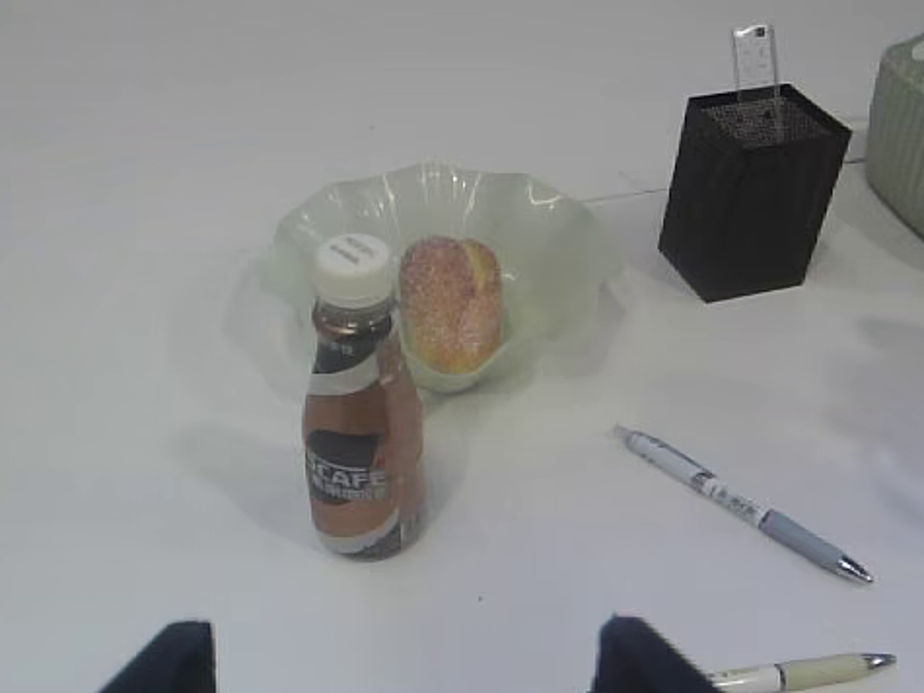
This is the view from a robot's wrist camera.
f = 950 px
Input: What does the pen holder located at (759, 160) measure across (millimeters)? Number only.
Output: 94
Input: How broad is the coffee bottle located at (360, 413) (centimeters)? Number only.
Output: 4.9
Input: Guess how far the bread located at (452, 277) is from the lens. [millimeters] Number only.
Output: 554
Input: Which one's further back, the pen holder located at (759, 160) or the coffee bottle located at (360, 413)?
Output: pen holder
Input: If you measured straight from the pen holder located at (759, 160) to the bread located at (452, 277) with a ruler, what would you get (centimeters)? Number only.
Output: 19.4
